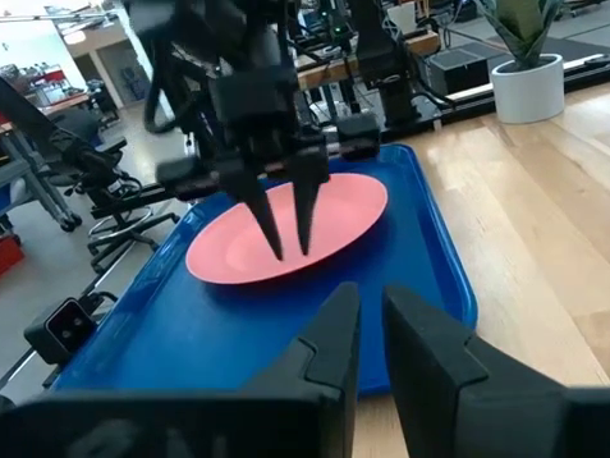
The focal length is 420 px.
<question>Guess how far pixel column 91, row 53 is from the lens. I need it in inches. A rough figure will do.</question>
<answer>189</answer>
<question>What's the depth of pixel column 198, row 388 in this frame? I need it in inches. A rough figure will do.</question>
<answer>13</answer>
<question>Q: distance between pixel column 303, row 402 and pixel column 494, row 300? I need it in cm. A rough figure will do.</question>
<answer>31</answer>
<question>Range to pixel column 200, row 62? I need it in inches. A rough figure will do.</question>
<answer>13</answer>
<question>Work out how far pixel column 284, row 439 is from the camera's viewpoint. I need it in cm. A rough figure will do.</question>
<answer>3</answer>
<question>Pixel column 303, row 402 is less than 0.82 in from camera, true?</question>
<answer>No</answer>
